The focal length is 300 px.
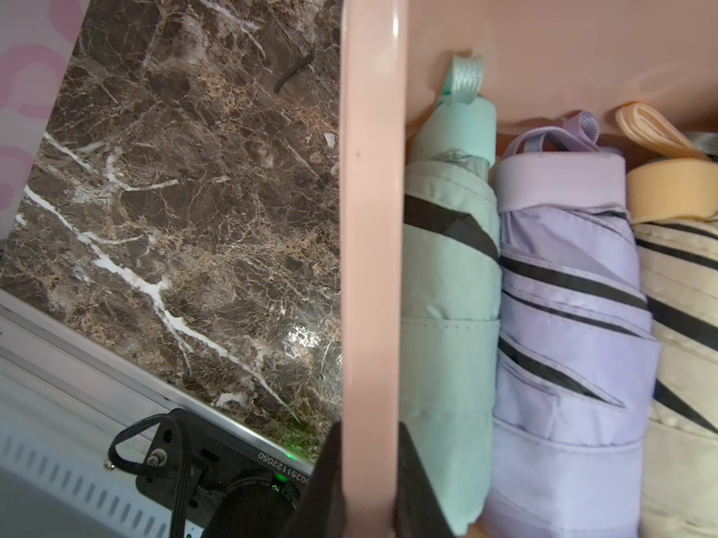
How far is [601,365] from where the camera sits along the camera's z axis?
0.355 ft

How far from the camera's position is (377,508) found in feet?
0.205

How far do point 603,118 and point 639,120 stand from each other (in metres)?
0.014

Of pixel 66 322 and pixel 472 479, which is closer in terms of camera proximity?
pixel 472 479

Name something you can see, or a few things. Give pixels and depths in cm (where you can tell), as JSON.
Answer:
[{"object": "green umbrella", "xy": [447, 303]}, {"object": "purple umbrella", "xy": [569, 326], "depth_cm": 11.2}]

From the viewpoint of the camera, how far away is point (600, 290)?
4.42 inches

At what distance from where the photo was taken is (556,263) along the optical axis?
0.388ft

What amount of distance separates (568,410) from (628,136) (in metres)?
0.124

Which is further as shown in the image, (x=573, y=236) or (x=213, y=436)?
(x=213, y=436)

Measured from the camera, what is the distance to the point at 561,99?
129 millimetres

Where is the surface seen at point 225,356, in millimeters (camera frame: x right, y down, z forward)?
(-104, 64, 239)

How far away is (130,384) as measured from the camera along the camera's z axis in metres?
0.248

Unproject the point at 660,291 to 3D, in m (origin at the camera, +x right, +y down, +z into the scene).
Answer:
(0.122, 0.008, 0.117)

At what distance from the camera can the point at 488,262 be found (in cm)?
12.1

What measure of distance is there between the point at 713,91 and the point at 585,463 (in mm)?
154

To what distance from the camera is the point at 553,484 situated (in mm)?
108

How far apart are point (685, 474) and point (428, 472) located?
93 mm

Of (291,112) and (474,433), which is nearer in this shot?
(474,433)
